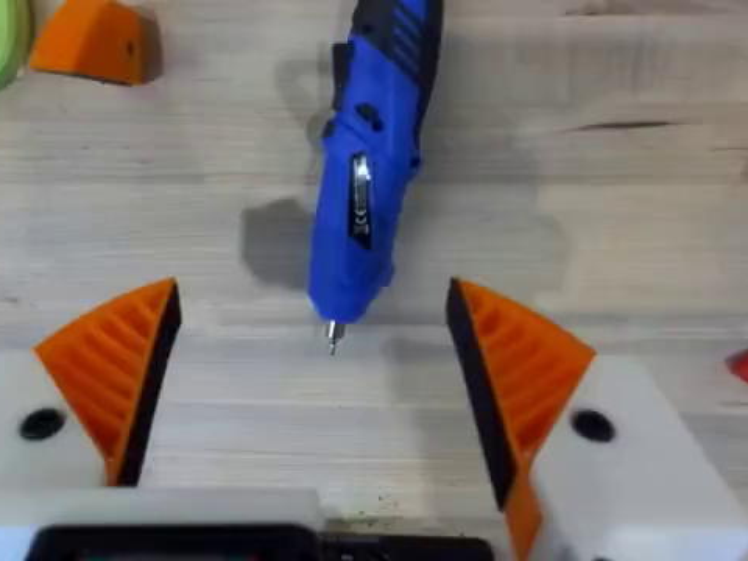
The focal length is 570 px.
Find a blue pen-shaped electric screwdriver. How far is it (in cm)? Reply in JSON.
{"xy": [385, 63], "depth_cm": 28.5}
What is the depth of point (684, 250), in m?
0.339
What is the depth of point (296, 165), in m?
0.338
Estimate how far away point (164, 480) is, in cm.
40.0
